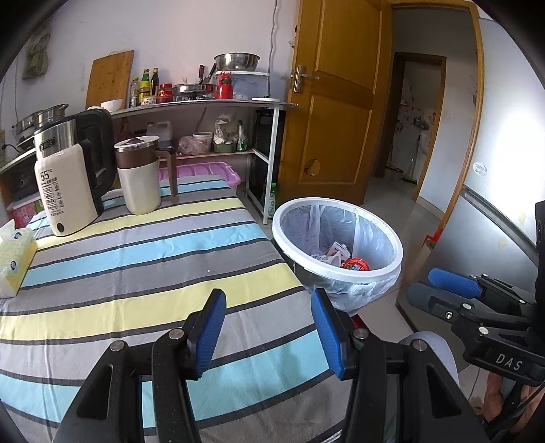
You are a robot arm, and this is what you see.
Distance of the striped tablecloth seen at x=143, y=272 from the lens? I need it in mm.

It's roughly 233 mm from the lens.

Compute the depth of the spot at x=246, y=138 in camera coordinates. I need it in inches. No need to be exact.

Approximately 48 in.

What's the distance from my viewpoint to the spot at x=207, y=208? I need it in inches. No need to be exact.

I'd estimate 15 in.

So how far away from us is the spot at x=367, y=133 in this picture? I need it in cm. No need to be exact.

About 129 cm.

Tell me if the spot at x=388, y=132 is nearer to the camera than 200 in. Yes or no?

Yes

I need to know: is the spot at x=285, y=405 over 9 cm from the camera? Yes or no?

Yes

